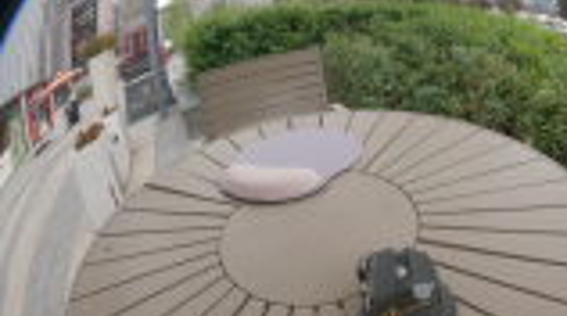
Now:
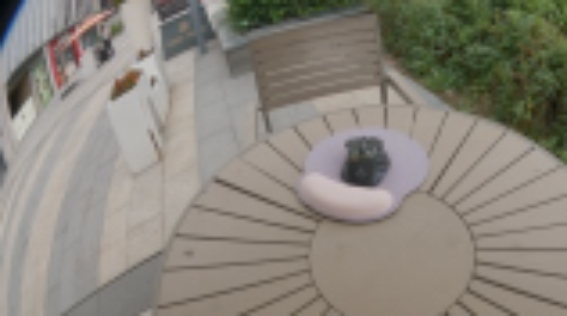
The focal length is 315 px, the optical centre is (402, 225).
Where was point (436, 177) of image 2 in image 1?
[371, 158]
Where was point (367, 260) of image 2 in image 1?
[285, 235]
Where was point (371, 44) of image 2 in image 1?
[314, 77]
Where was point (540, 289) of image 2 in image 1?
[508, 247]
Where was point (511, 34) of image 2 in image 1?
[457, 69]
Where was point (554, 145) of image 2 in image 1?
hidden
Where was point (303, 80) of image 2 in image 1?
[248, 116]
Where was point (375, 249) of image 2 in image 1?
[295, 224]
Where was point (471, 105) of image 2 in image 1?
hidden
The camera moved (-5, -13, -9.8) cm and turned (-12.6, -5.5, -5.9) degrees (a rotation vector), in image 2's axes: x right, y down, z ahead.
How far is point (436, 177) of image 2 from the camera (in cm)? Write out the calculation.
Same point in image 1: (371, 158)
Lens distortion: small
Corrected for the turn = (371, 158) rotated by (12.6, 5.5, 5.9) degrees = (412, 80)
Parallax in y = 80 − 177 = -97 px
Pixels from centre = 80 − 225 = -145 px
Depth = (focal length × move down − pixels from centre × move ahead) / parallax = (315 × (-13) − (-145) × (-9.8)) / (-97) = (-4095 − 1421) / (-97) = -5516 / (-97) = 56.9 cm
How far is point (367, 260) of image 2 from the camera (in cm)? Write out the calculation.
Same point in image 1: (285, 235)
Lens distortion: small
Corrected for the turn = (285, 235) rotated by (12.6, 5.5, 5.9) degrees = (319, 155)
Parallax in y = 155 − 260 = -105 px
Pixels from centre = 155 − 225 = -70 px
Depth = (focal length × move down − pixels from centre × move ahead) / parallax = (315 × (-13) − (-70) × (-9.8)) / (-105) = (-4095 − 686) / (-105) = -4781 / (-105) = 45.5 cm
